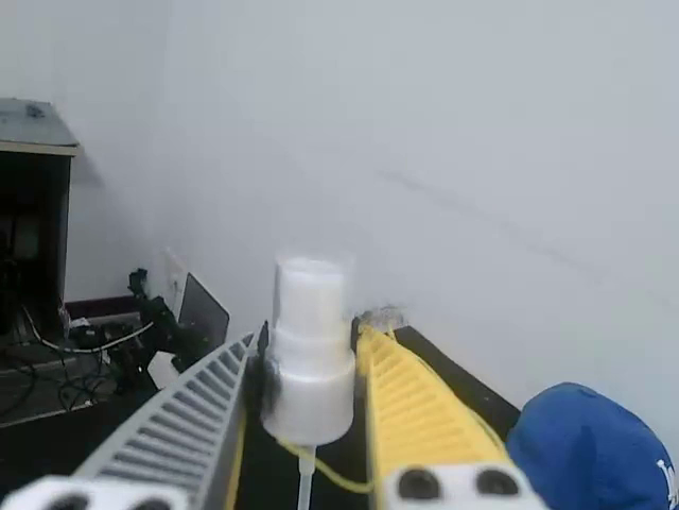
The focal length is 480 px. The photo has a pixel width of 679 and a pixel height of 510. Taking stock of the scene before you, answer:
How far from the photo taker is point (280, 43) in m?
1.12

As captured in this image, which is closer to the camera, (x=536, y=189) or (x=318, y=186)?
(x=536, y=189)

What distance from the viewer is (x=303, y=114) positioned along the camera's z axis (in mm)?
1090

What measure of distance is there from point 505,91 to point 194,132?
3.401 feet

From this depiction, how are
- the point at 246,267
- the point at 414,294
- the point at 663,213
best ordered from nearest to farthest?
the point at 663,213 → the point at 414,294 → the point at 246,267

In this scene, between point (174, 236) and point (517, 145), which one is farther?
point (174, 236)

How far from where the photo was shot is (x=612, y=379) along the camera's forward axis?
669 millimetres

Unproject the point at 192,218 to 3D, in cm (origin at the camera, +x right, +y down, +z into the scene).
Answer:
(-47.9, -12.5, 158.8)

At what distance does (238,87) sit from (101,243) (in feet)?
2.59

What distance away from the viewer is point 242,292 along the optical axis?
1.39 m

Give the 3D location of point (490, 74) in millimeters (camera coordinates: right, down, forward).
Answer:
(238, -281, 747)

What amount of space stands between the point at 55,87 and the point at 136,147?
27.7 centimetres

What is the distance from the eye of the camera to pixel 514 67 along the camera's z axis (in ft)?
2.36

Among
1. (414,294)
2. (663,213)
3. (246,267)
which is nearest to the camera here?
(663,213)

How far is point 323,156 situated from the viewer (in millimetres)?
1060

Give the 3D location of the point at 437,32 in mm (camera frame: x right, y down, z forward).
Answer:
(169, -378, 813)

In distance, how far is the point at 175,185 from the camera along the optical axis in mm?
1657

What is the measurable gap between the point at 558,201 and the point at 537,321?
0.18 m

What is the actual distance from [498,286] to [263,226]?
683 millimetres

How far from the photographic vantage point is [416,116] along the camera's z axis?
0.86 m

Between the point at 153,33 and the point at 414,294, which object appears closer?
the point at 414,294

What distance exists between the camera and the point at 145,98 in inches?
60.97

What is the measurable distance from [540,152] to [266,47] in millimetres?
744
